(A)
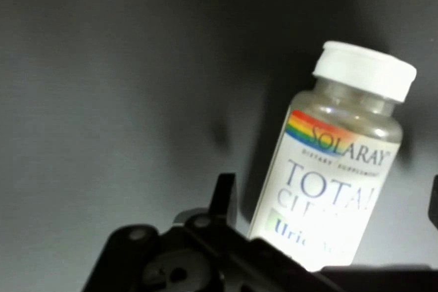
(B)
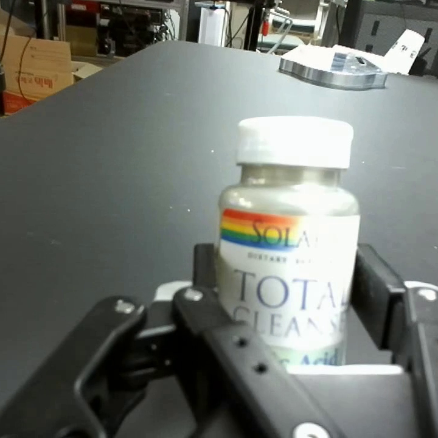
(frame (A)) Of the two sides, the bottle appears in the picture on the right.
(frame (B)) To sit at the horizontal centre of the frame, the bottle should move left.
